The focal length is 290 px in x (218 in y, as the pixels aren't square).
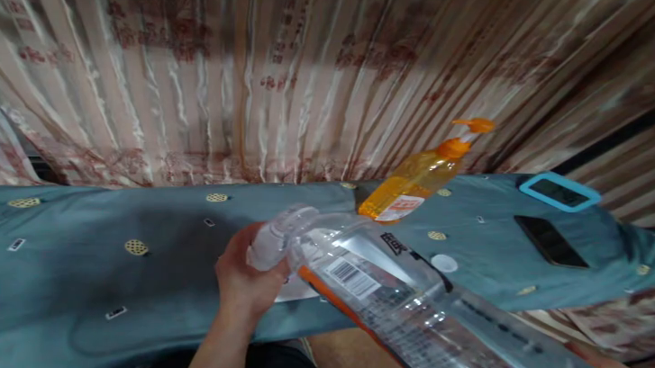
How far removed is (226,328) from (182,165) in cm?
80.9

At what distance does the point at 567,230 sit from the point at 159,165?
1121 mm

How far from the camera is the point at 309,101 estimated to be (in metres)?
0.941

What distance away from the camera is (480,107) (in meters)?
1.272

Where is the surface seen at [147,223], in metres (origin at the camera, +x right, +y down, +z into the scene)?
(-0.293, 0.084, 0.413)

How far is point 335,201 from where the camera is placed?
62.5 centimetres

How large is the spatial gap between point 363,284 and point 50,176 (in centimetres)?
121.9

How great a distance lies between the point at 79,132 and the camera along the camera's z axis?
0.703 m

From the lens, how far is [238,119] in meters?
0.836

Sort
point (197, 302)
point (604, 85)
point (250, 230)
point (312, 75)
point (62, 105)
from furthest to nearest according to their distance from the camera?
point (604, 85), point (312, 75), point (62, 105), point (197, 302), point (250, 230)

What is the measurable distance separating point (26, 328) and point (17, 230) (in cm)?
19.1

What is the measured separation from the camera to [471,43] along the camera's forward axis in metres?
1.001

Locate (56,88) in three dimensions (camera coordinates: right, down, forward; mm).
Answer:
(-667, -320, 619)

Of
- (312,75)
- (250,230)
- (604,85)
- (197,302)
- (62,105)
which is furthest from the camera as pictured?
(604,85)

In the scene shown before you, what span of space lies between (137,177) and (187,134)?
0.870 ft

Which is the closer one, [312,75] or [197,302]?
[197,302]

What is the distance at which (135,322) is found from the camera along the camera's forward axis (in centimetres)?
29.0

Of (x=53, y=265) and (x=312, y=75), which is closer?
(x=53, y=265)

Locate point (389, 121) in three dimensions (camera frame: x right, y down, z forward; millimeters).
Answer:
(186, -266, 1057)

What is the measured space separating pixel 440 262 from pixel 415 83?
728 millimetres

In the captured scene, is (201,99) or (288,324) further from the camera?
(201,99)

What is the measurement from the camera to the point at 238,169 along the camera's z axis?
938mm

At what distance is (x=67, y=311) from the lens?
272mm
